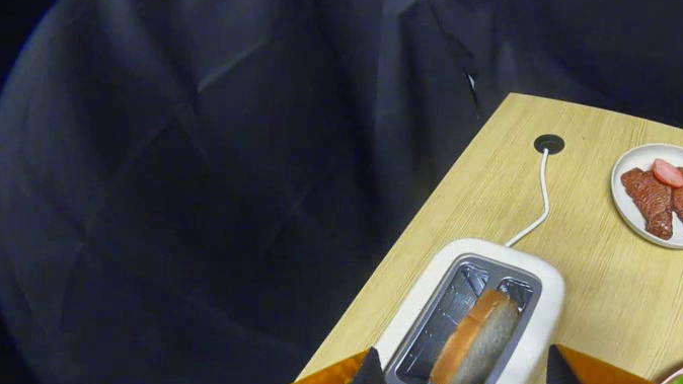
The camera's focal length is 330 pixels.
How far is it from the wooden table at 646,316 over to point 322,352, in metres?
Around 0.44 m.

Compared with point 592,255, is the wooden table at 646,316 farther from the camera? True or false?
false

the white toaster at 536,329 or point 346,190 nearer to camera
The white toaster at 536,329 is nearer the lens.

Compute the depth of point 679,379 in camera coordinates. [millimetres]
It's 148 mm away.

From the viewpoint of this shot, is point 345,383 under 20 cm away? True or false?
true

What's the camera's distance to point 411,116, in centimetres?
I'd estimate 89 cm.

